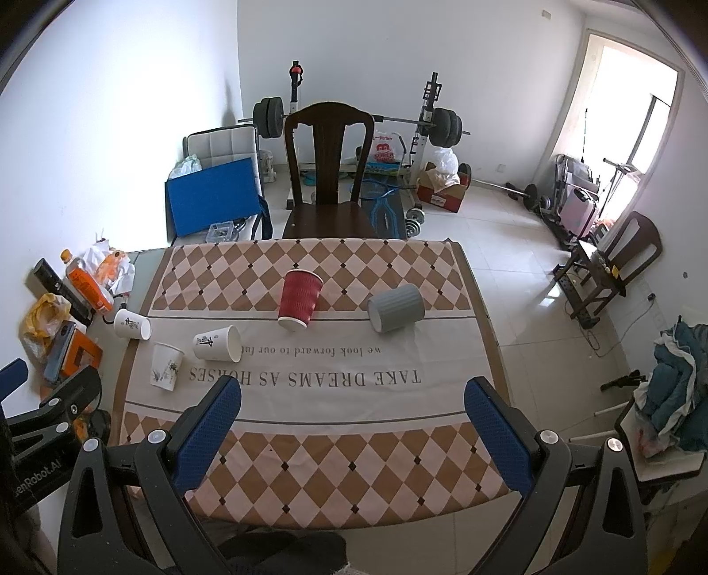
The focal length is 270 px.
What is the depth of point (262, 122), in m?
1.52
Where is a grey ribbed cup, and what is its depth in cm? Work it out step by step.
Position in the image: (395, 308)
Edges: (390, 289), (402, 328)
Span in pixels = √((402 - 390)² + (328 - 289)²) = 41 px
True span ≈ 8.5 cm
Distance from the camera = focal length · true span / span in pixels = 270 · 8.5 / 41 = 56.0 cm
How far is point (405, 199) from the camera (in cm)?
211.7
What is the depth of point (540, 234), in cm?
214.5
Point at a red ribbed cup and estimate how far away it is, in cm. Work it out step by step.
Position in the image: (300, 300)
Edges: (280, 296), (316, 304)
Span in pixels = √((316 - 280)² + (304 - 296)²) = 37 px
True span ≈ 7.7 cm
Distance from the camera = focal length · true span / span in pixels = 270 · 7.7 / 37 = 56.2 cm
